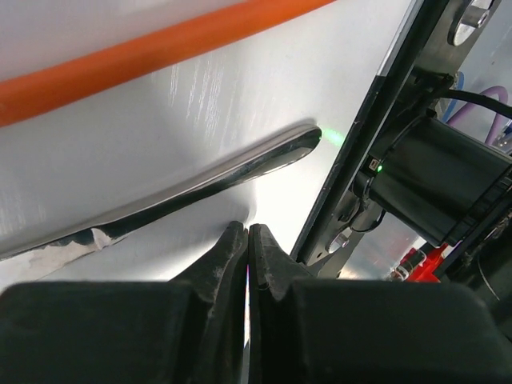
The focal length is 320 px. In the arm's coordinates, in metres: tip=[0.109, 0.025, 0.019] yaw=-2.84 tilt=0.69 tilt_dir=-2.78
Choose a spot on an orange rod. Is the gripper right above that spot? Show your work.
Orange rod: pixel (30, 95)
Going straight down, the gripper lands at: (243, 223)
Error right in the picture ≈ -0.054 m
Error up in the picture ≈ 0.090 m
Picture right, in the arm's axes = (cos(yaw), sin(yaw)) = (cos(-2.84), sin(-2.84)) = (-0.955, -0.297)
Picture up, in the arm's axes = (-sin(yaw), cos(yaw)) = (0.297, -0.955)
Move = error right × picture right + error up × picture up = -0.054 × (-0.955, -0.297) + 0.090 × (0.297, -0.955) = (0.078, -0.070) m
New position = tip + move = (0.109, 0.025) + (0.078, -0.070) = (0.187, -0.045) m
Length of the move = √(0.078² + (-0.070)²) = 0.105 m
Lined up (within 0.02 m)? 0.105 ≥ 0.02, so no
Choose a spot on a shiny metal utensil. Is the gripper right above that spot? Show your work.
Shiny metal utensil: pixel (88, 238)
Going straight down, the gripper lands at: (243, 223)
Error right in the picture ≈ -0.059 m
Error up in the picture ≈ 0.042 m (as if seen from straight overhead; perspective puts the point's pixel below the landing spot)
Picture right, in the arm's axes = (cos(yaw), sin(yaw)) = (cos(-2.84), sin(-2.84)) = (-0.955, -0.297)
Picture up, in the arm's axes = (-sin(yaw), cos(yaw)) = (0.297, -0.955)
Move = error right × picture right + error up × picture up = -0.059 × (-0.955, -0.297) + 0.042 × (0.297, -0.955) = (0.069, -0.023) m
New position = tip + move = (0.109, 0.025) + (0.069, -0.023) = (0.178, 0.002) m
Length of the move = √(0.069² + (-0.023)²) = 0.073 m
Lined up (within 0.02 m)? 0.073 ≥ 0.02, so no
